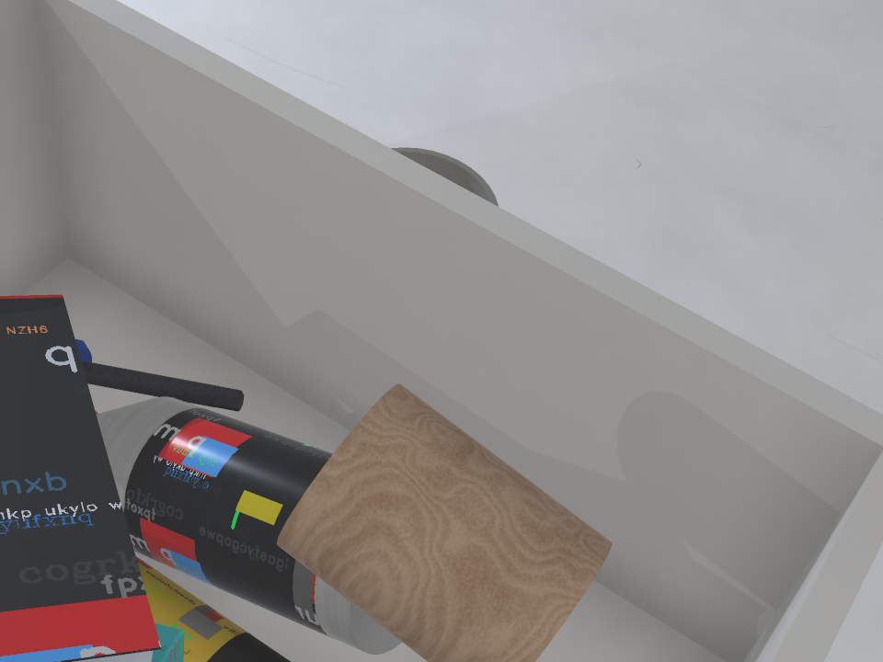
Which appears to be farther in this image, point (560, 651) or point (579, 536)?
point (560, 651)

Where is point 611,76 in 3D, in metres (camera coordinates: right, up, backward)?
(0.103, 0.155, -0.822)

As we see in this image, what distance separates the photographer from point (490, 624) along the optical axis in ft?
1.264

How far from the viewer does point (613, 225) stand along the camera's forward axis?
740mm

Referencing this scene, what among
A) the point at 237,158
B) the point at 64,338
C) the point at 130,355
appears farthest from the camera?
the point at 130,355

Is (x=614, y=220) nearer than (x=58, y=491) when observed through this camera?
No

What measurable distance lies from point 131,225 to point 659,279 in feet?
0.909

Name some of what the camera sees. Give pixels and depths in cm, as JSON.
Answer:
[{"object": "cylinder", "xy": [441, 539], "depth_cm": 38.8}]

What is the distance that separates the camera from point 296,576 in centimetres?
45.8

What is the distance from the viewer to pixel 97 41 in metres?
0.548

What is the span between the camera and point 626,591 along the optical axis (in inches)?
23.03

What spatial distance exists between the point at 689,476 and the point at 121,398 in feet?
0.878

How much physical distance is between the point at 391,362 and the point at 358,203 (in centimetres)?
8.4

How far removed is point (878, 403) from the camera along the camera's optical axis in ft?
2.239

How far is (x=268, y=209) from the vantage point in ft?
1.820

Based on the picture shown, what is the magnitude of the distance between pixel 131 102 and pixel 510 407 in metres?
0.201

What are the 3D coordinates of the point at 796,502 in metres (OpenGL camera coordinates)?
(0.129, -0.062, -0.488)

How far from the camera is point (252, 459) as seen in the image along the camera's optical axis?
48.3 cm
